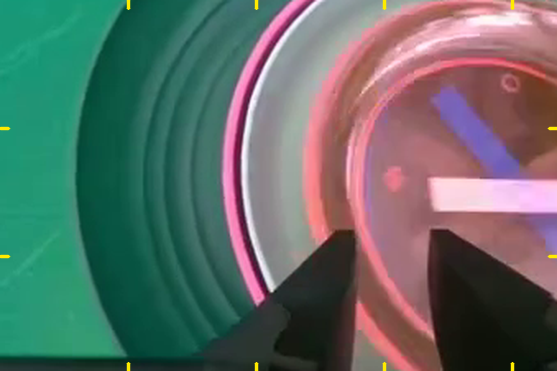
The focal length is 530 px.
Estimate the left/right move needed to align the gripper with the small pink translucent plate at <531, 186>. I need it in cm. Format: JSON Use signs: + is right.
{"right_cm": 5.9}
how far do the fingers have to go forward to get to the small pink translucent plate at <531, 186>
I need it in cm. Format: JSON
{"result_cm": 8.2}
